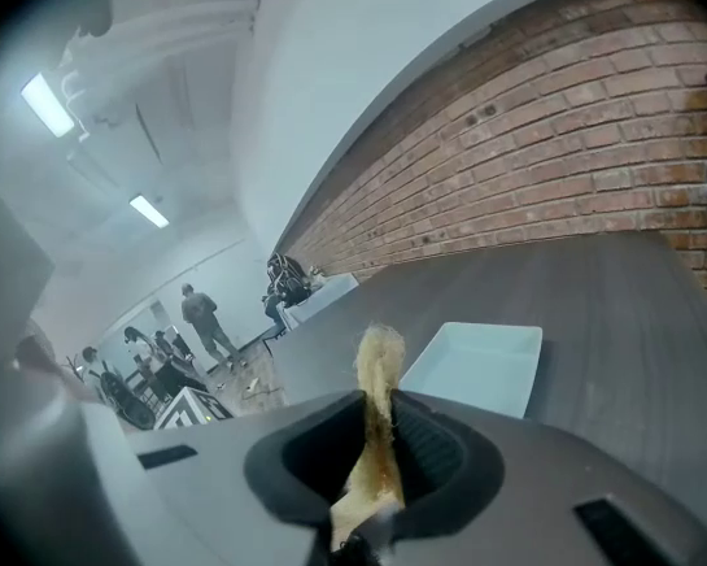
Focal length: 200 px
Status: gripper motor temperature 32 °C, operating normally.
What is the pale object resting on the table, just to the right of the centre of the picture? It is a shallow, light-coloured rectangular tray or dish.
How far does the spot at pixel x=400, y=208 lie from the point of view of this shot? Around 90.3 centimeters.
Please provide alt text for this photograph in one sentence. A wide-angle view past a dark gripper holding a yellowish, fuzzy item near a table, with several people in the background of a white-walled room.
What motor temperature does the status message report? The status message reports a gripper motor temperature of 32 °C.
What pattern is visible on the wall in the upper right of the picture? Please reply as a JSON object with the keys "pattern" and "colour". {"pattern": "rows of bricks separated by mortar lines", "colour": "reddish brown"}
